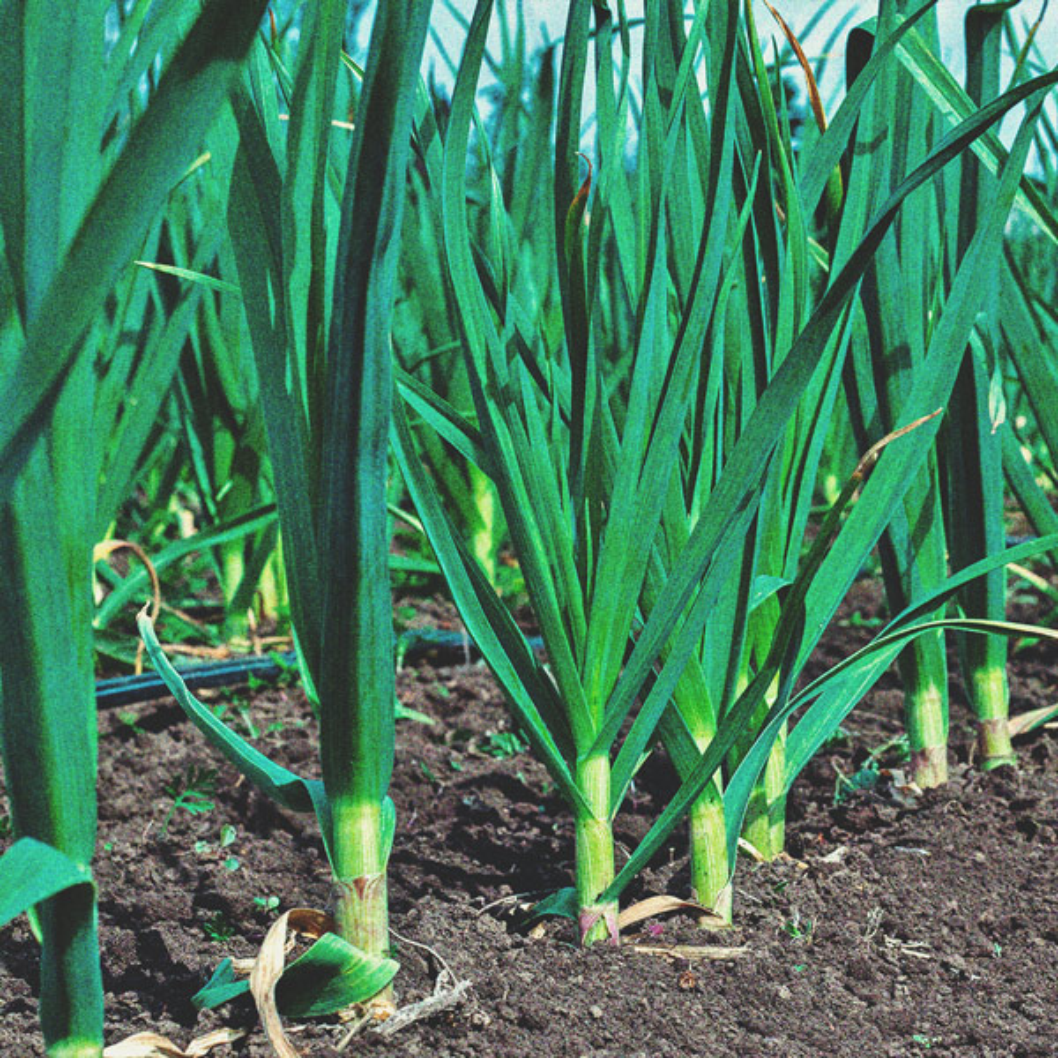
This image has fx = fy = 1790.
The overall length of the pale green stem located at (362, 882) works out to 99mm.
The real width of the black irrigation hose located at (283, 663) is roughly 19mm.
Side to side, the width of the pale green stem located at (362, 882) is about 24mm.
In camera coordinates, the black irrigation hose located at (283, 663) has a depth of 1544mm.
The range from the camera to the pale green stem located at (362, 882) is 848mm.
